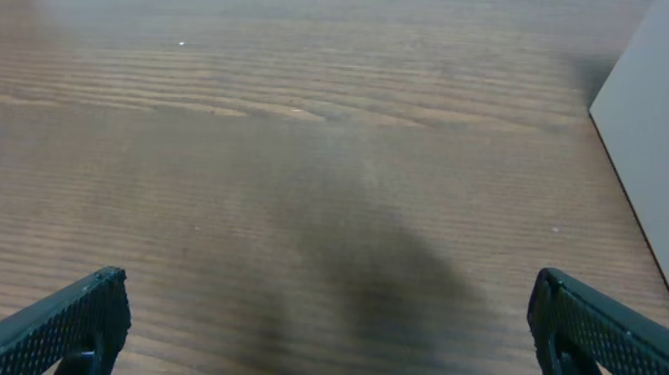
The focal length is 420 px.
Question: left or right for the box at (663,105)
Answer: right

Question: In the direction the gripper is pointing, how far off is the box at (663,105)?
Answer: 0.149 m

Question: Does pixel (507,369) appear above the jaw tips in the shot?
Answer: no

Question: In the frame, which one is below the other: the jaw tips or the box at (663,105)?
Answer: the jaw tips

